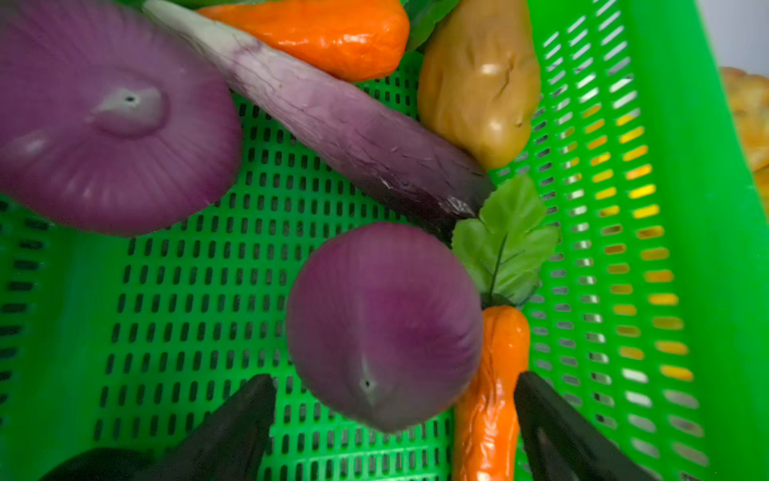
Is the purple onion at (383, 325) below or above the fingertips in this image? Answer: In the image, the purple onion at (383, 325) is above the fingertips.
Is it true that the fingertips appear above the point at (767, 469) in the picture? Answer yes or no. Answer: Yes.
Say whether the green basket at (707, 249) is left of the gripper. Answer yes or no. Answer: No.
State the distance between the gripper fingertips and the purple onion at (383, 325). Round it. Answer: 1 inch.
